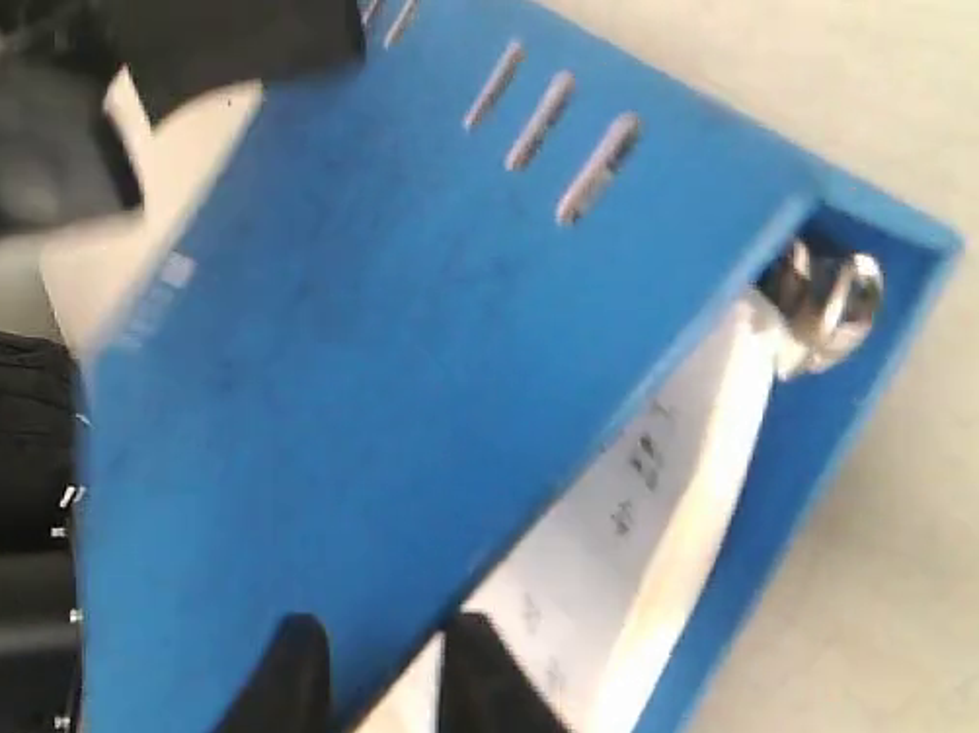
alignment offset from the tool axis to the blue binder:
0.000 meters right / 0.031 meters up.
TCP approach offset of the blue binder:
0.040 meters.
